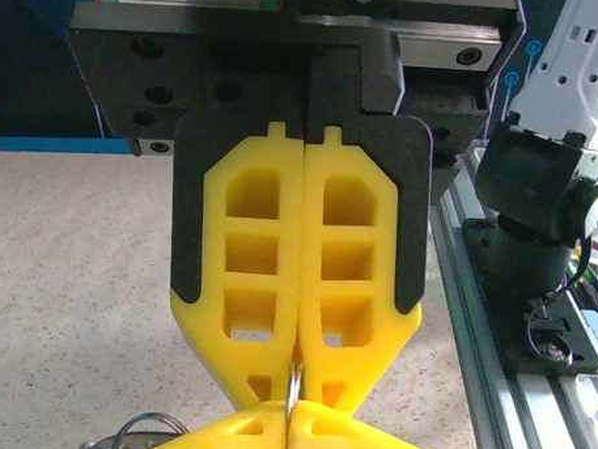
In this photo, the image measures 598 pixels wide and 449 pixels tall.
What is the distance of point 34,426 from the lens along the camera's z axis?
339 millimetres

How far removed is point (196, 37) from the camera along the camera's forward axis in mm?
106

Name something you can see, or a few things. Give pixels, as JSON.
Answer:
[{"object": "keyring", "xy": [292, 384]}]

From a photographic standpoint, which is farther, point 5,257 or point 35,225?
point 35,225

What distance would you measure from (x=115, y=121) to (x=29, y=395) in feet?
1.02

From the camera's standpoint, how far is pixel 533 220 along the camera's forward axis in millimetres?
375

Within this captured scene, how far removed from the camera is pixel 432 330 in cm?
41.5

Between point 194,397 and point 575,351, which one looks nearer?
point 194,397

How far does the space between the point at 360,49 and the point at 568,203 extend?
0.30 meters

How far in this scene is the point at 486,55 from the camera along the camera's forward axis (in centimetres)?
12.5

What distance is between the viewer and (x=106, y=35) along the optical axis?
0.347 feet

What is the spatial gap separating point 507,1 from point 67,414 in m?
0.36

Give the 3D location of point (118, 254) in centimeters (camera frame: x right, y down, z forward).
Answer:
(-18.2, 3.0, 50.6)

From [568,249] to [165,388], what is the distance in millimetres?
326

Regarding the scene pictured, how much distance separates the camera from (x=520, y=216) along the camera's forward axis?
1.257 ft

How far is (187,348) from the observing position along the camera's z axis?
0.40m

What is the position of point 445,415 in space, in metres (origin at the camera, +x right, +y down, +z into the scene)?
(0.100, 0.131, 0.347)

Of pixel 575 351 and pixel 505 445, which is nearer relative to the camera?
pixel 505 445
